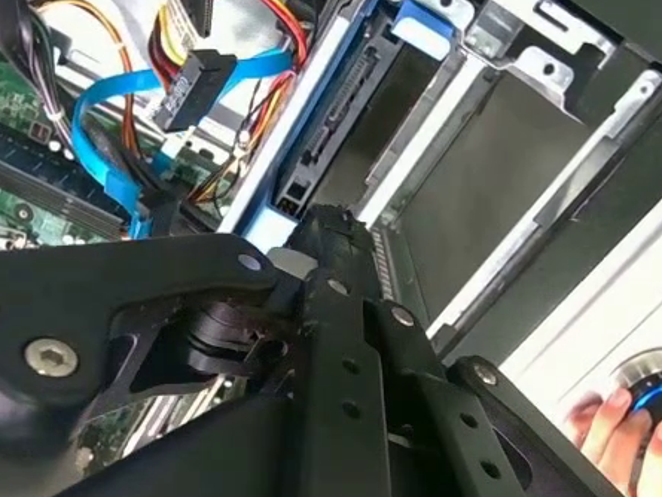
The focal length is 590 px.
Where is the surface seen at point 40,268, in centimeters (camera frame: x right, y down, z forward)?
(-4.0, 0.3, 8.0)

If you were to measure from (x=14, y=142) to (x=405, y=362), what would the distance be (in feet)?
0.949

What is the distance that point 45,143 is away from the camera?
31.8cm

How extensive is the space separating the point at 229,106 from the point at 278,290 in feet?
0.784

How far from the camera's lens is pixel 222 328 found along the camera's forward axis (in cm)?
10.6

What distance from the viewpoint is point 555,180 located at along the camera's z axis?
181mm

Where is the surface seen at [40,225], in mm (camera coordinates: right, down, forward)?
(-177, -14, 350)

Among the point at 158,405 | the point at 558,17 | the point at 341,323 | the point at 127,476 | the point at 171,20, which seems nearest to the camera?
the point at 127,476

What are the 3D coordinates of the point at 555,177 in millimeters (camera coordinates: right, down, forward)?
(66, -21, 181)

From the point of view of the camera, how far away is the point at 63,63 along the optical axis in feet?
1.041

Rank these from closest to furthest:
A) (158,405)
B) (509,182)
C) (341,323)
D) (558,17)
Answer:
(341,323), (558,17), (509,182), (158,405)

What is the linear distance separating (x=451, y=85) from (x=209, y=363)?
116 millimetres

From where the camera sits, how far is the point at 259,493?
2.70 inches

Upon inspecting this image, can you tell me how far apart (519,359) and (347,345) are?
1.191ft

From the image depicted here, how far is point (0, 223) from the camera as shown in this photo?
346mm

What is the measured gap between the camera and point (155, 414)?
1.086 feet

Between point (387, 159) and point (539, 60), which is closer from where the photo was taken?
point (539, 60)

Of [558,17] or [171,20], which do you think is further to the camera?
[171,20]

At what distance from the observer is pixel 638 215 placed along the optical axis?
17.8 centimetres

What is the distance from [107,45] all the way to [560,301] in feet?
0.850

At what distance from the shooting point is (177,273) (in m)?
0.097

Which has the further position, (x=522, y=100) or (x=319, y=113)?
(x=522, y=100)

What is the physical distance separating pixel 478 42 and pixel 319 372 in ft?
0.418
